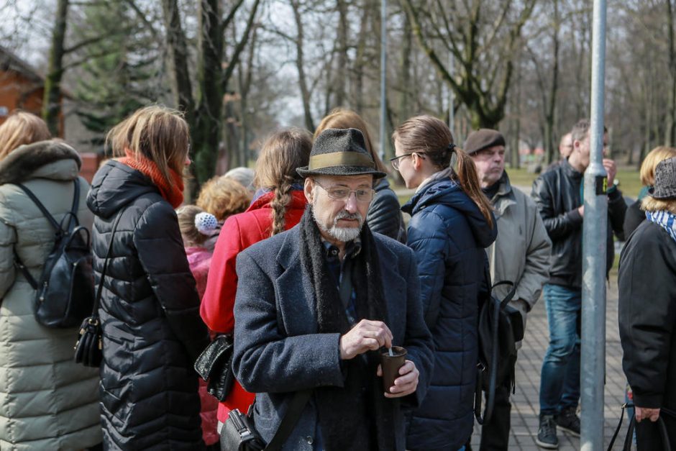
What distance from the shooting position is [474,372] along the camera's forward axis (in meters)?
3.24

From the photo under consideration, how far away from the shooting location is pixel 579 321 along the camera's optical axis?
16.3 feet

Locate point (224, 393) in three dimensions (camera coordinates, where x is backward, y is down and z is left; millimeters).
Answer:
(-2758, 682, 459)

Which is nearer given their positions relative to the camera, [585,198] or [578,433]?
[585,198]

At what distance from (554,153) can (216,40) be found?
3740 centimetres

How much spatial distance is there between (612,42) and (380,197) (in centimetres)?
3803

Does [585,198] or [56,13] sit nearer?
[585,198]

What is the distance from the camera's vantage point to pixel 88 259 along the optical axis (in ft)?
12.1

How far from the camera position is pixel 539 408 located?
17.6ft

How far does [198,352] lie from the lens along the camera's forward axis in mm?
3301

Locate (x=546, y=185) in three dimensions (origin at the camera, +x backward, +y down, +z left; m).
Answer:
(-5.15, -0.30, -1.57)

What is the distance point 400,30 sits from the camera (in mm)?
22609

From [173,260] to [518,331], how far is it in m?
1.79

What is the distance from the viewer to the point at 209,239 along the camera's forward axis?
152 inches

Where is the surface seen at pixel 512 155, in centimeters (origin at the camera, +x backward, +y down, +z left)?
(-6831, -707, -1749)

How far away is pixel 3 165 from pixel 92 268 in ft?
2.37

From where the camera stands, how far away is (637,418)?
3.14 m

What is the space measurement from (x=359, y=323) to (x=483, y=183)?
2.43 metres

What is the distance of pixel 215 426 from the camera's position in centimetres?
392

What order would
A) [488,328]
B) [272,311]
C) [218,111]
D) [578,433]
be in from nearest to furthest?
[272,311]
[488,328]
[578,433]
[218,111]

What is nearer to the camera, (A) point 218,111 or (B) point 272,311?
(B) point 272,311

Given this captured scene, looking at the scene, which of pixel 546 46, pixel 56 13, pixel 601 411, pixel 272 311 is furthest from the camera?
pixel 546 46

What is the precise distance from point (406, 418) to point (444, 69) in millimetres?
10238
